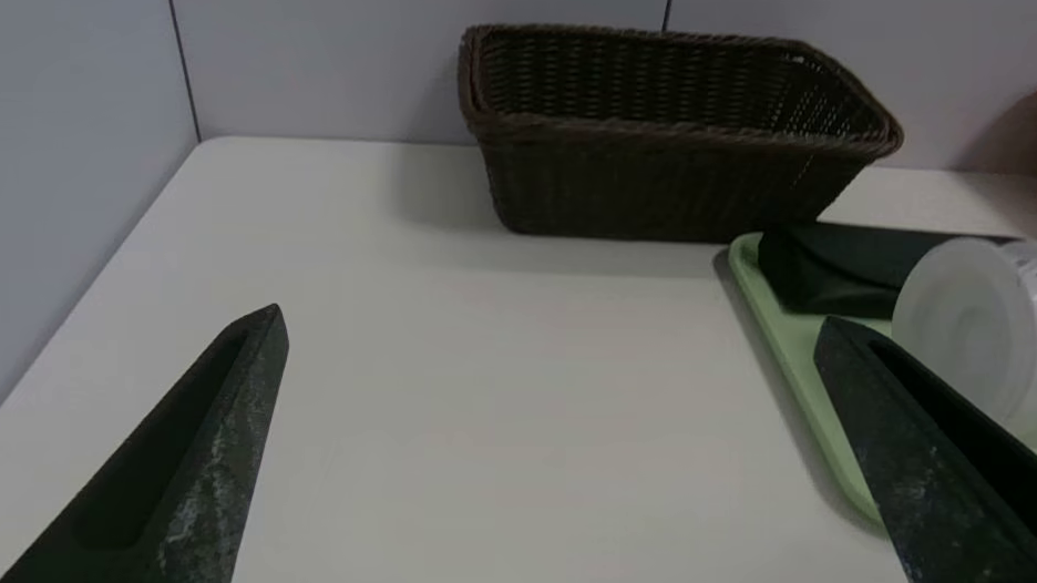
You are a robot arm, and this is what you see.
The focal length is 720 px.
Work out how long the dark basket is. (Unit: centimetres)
I make the dark basket about 27.1 centimeters.
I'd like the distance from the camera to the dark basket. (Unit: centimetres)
It's about 43.9 centimeters away.
